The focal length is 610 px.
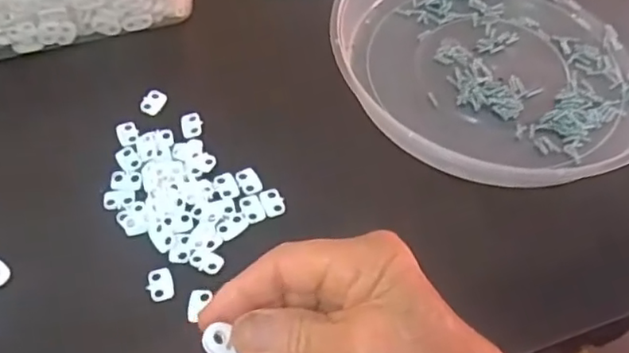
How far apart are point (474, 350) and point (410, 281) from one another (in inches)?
1.34

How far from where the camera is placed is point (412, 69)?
444 millimetres

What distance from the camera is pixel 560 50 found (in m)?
0.459

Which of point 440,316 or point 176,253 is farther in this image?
point 176,253

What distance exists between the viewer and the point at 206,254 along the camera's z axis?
0.351 m

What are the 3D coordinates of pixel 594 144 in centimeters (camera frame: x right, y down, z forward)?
(18.5, -2.1, 40.5)

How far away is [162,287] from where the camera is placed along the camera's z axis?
1.115ft

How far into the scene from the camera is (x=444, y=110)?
42.2cm

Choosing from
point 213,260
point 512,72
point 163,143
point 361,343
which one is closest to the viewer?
point 361,343

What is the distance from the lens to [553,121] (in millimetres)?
416

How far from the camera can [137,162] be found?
0.386 m

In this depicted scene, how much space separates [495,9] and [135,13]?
0.275m

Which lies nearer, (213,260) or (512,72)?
(213,260)

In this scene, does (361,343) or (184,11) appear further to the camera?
(184,11)

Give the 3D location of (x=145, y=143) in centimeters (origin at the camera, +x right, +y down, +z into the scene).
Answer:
(-10.9, -2.1, 39.5)

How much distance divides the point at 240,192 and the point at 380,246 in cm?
15.1

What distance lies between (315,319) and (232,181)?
153mm

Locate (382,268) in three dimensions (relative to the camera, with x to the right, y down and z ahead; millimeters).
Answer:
(27, 36, 240)

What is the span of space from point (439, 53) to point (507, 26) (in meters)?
0.064

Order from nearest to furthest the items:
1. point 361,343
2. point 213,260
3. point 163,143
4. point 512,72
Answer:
point 361,343 → point 213,260 → point 163,143 → point 512,72

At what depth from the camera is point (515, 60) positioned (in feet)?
1.478

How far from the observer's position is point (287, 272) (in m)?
0.251

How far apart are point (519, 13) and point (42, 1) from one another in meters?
0.350
